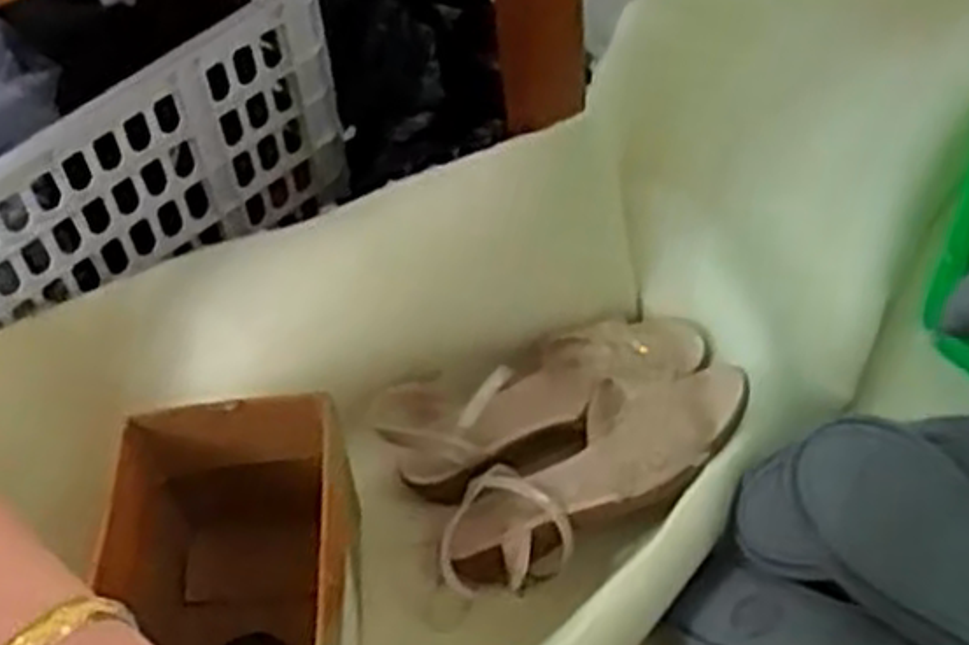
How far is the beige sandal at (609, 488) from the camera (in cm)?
87.5
